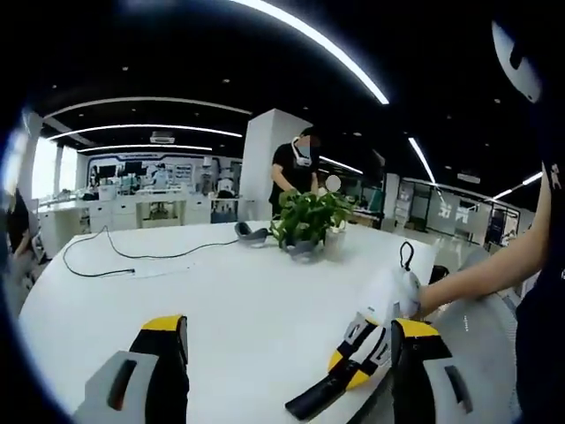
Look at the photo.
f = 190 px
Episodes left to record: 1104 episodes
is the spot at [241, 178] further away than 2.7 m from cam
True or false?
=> true
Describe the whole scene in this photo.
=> A wide fisheye view shows a white table in a bright, open indoor workspace with a dark ceiling and long strip lights. Leafy greenery and a dark cable are on the table, and someone in dark clothing stands behind it. An arm reaches in from the right holding a white, yellow and black gripper-like device.
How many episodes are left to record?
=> There are 1104 episodes left to record.
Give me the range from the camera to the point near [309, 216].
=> Its depth is about 0.77 m.
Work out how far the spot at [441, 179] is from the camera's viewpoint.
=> Estimated at 4.35 m.
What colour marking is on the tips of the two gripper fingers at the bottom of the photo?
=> Yellow patches
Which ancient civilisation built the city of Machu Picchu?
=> Machu Picchu was built by the Inca.
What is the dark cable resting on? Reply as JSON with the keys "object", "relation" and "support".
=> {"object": "dark cable", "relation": "on", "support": "white table"}
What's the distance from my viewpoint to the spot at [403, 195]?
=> Estimated at 5.40 m.
